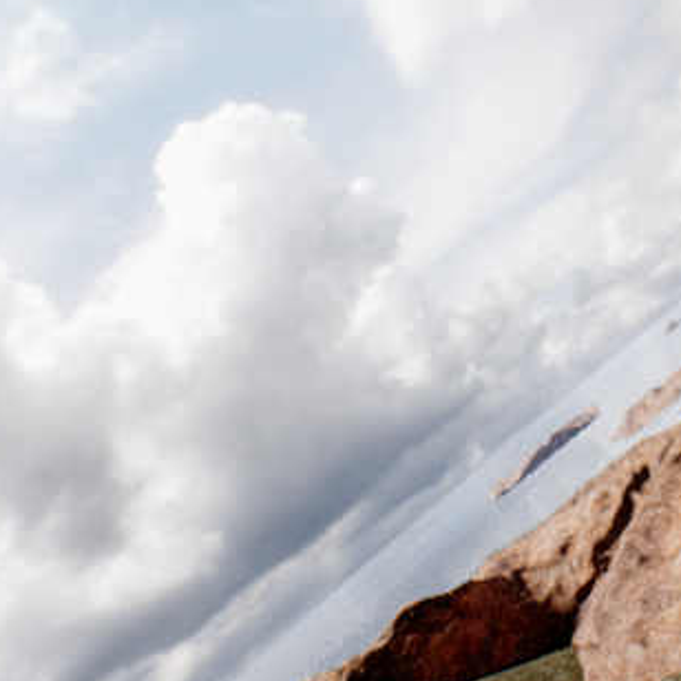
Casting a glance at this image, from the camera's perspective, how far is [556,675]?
40447 mm

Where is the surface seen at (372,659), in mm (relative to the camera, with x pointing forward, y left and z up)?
(52317, -2925, -21971)

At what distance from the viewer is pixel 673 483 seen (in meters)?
54.8

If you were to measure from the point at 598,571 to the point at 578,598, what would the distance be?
11.3 feet

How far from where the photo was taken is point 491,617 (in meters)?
56.8

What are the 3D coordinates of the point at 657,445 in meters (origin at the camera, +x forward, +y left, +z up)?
(74.63, -35.44, -11.81)

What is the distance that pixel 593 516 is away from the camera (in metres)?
70.6

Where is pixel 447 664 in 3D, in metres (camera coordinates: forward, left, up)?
(52.83, -8.28, -23.02)

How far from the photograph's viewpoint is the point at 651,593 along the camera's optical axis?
38.8 meters

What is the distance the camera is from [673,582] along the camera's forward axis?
1496 inches

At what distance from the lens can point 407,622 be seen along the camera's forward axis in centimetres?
5572

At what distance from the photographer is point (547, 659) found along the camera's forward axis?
44.7m

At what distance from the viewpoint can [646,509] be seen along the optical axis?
2104 inches

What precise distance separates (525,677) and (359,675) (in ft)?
43.7

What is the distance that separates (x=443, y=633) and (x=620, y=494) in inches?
1009
